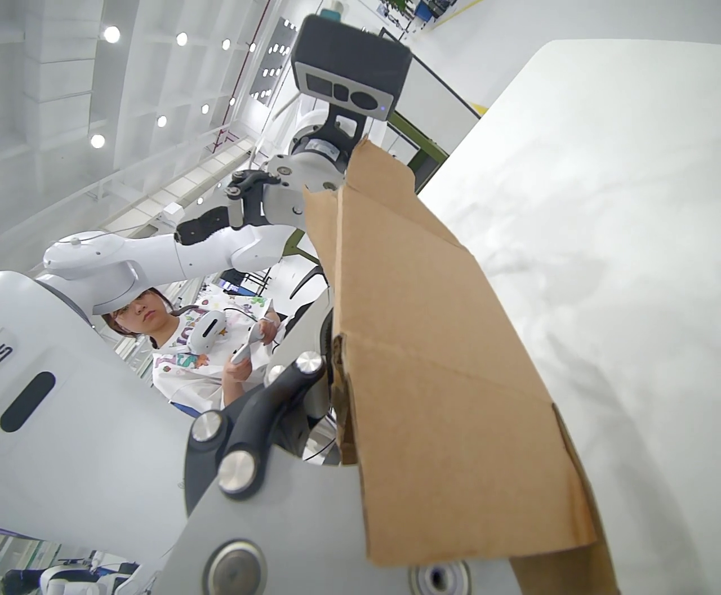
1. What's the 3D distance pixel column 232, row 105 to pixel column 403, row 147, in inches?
262.3 inches
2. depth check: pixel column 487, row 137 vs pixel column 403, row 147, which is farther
pixel column 403, row 147
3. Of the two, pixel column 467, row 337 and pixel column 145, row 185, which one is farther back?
pixel column 145, row 185
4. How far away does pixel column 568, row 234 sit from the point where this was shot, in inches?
10.0 inches
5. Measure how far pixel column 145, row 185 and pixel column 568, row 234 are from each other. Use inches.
267.5 inches
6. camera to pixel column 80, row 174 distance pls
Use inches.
154.6 inches
